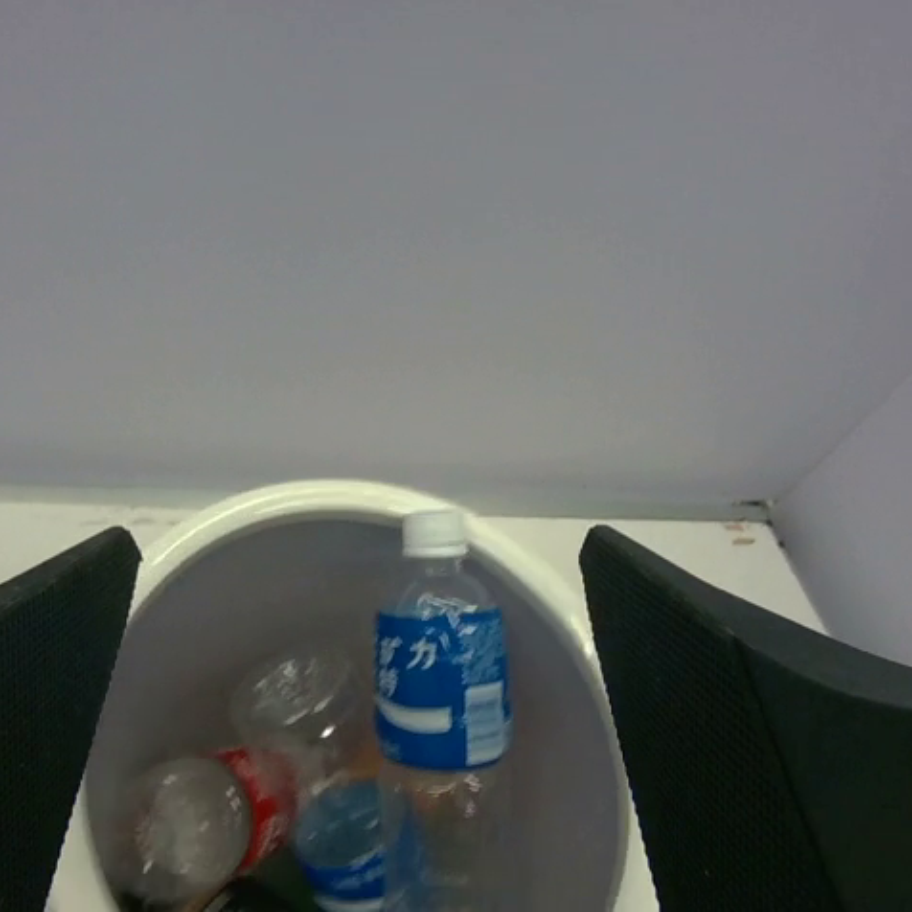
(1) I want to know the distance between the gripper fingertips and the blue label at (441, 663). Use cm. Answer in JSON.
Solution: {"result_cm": 20.4}
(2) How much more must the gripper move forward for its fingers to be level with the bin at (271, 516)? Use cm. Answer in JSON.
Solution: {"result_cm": 13.9}
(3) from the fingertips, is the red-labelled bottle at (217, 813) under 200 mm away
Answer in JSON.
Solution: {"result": false}
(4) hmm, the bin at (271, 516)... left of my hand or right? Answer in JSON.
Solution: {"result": "left"}
